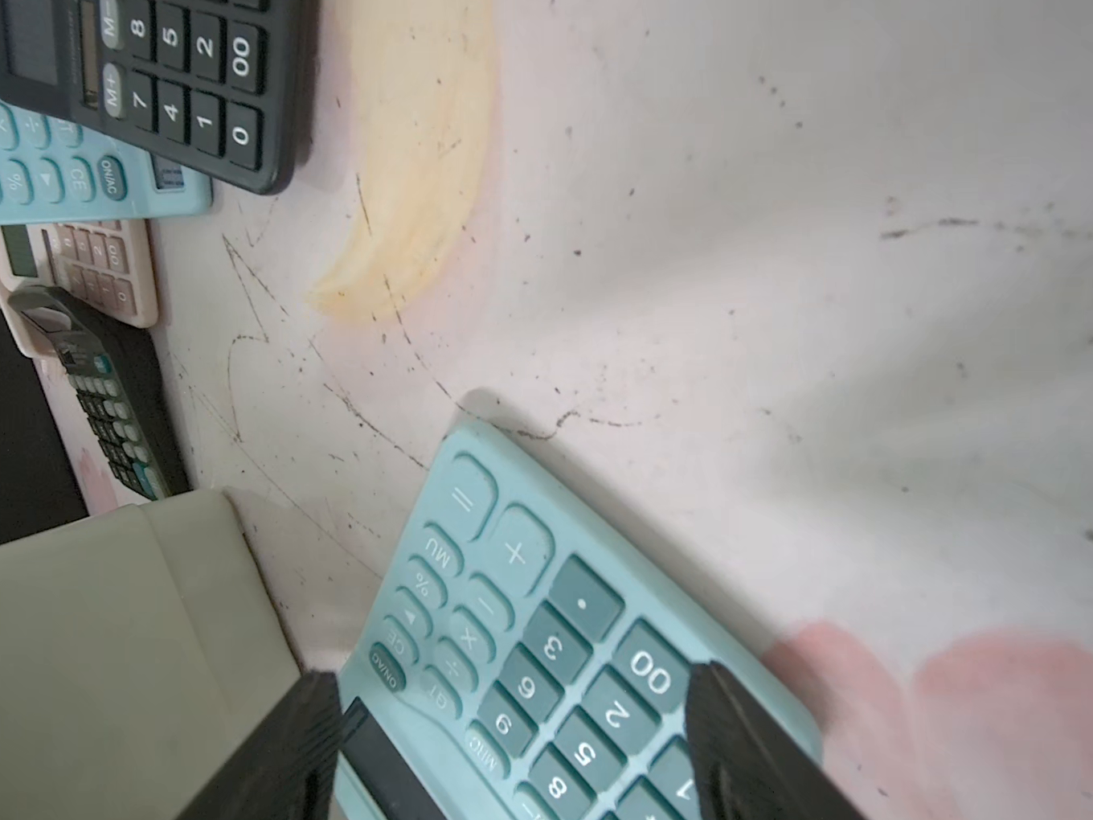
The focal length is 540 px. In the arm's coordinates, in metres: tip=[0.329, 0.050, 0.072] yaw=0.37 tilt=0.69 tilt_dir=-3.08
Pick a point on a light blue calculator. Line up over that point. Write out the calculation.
Light blue calculator: at (512, 678)
Where the gripper would land: (646, 556)
Error right in the image ~ -0.034 m
Error up in the image ~ -0.047 m
Image right, in the arm's axes = (cos(yaw), sin(yaw)) = (cos(0.37), sin(0.37)) = (0.932, 0.362)
Image up, in the arm's axes = (-sin(yaw), cos(yaw)) = (-0.362, 0.932)
Move = error right * image right + error up * image up = -0.034 * (0.932, 0.362) + (-0.047) * (-0.362, 0.932) = (-0.015, -0.056) m
Goal = tip + move = (0.329, 0.050) + (-0.015, -0.056) = (0.314, -0.006) m
Distance to move = sqrt((-0.015)**2 + (-0.056)**2) = 0.058 m
Lined up before moving (within 0.02 m)? 0.058 >= 0.02, so no
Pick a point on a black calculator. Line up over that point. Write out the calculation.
Black calculator: at (142, 22)
Where the gripper would land: (646, 556)
Error right in the image ~ -0.180 m
Error up in the image ~ 0.136 m
Image right, in the arm's axes = (cos(yaw), sin(yaw)) = (cos(0.37), sin(0.37)) = (0.932, 0.362)
Image up, in the arm's axes = (-sin(yaw), cos(yaw)) = (-0.362, 0.932)
Move = error right * image right + error up * image up = -0.180 * (0.932, 0.362) + 0.136 * (-0.362, 0.932) = (-0.217, 0.062) m
Goal = tip + move = (0.329, 0.050) + (-0.217, 0.062) = (0.112, 0.112) m
Distance to move = sqrt((-0.217)**2 + 0.062**2) = 0.226 m
Lined up before moving (within 0.02 m)? 0.226 >= 0.02, so no
